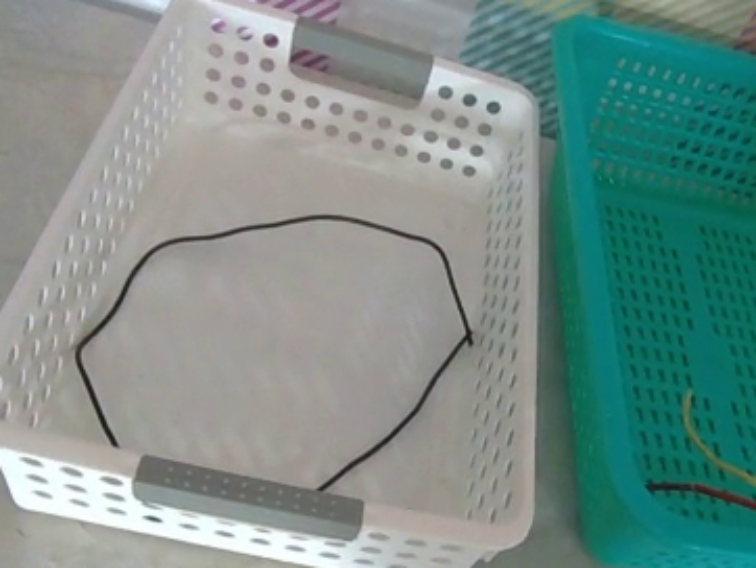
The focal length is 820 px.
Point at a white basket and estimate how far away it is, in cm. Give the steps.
Location: (53, 318)
Edges: (42, 234), (538, 339)
Apparent size = sqrt((538 - 42)**2 + (339 - 234)**2) = 507 px
True size ~ 21.0 cm
Depth = focal length * true size / apparent size = 820 * 21.0 / 507 = 34.0 cm
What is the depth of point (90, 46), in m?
0.52
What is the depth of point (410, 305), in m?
0.46
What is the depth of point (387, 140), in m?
0.50
